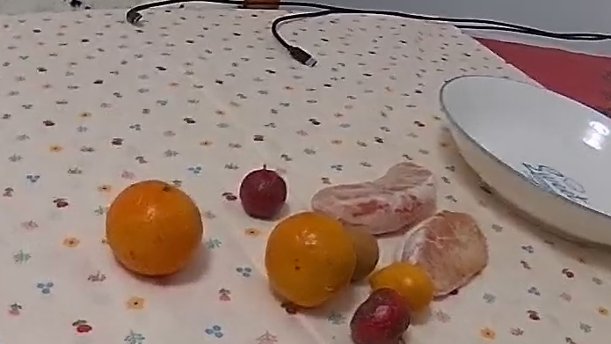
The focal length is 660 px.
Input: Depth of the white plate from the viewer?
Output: ~17.6 inches
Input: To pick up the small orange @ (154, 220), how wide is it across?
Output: ~1.6 inches
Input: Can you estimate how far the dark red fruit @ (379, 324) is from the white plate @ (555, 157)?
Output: ~11.5 inches
